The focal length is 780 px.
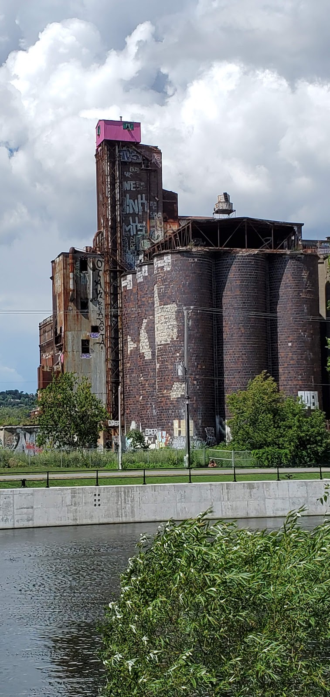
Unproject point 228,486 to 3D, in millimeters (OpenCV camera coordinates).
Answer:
(2664, 5832, 33062)

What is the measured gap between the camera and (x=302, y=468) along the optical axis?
151ft

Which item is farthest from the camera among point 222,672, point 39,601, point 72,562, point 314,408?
point 314,408

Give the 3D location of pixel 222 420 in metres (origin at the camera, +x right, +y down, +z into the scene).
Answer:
(4.45, 5.51, 60.25)

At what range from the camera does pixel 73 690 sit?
13891 mm

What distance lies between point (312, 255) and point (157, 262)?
12.3m

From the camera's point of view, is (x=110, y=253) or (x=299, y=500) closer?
(x=299, y=500)

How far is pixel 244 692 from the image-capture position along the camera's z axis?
9883mm

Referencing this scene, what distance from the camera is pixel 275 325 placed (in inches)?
2403

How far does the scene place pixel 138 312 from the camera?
66.7 m

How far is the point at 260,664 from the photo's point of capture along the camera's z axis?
377 inches

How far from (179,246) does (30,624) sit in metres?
50.4

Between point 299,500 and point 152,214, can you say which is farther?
point 152,214

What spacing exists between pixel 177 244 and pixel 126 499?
1535 inches

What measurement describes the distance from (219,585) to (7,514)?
22745 millimetres

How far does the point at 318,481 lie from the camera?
34.1 metres

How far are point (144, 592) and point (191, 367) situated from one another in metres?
48.0

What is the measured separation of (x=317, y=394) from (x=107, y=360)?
21.6m

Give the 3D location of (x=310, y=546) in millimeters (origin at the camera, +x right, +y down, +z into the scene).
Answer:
(1976, 2689, 10648)

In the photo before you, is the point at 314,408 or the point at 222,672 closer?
the point at 222,672

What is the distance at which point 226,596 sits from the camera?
9.96 metres

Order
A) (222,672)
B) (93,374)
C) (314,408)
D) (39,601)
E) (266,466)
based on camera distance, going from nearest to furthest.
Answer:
1. (222,672)
2. (39,601)
3. (266,466)
4. (314,408)
5. (93,374)

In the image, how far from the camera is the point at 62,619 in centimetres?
1895
